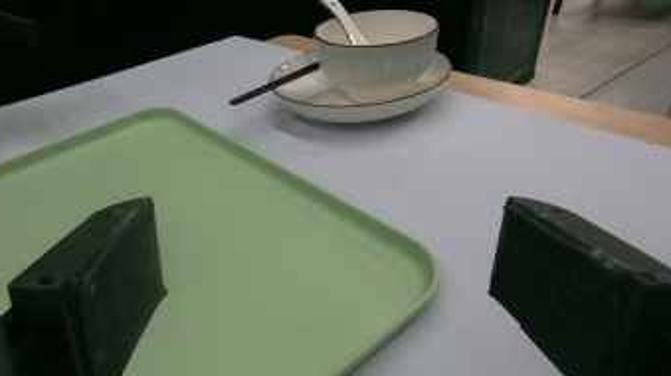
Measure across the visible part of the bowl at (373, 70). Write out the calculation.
Real size ≈ 10.2 cm
Edge pixels: (321, 63), (437, 44)
Size in the image = √((437 − 321)² + (63 − 44)²) = 118 px
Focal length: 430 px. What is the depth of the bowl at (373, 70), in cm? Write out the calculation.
Depth = focal length × real size / size in the image = 430 × 10.2 / 118 = 37.2 cm
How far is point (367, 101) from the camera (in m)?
0.401
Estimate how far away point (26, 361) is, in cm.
6.7
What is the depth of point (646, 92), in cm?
195.7
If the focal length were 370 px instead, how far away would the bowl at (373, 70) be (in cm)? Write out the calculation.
Depth = focal length × real size / size in the image = 370 × 10.2 / 118 = 32.0 cm
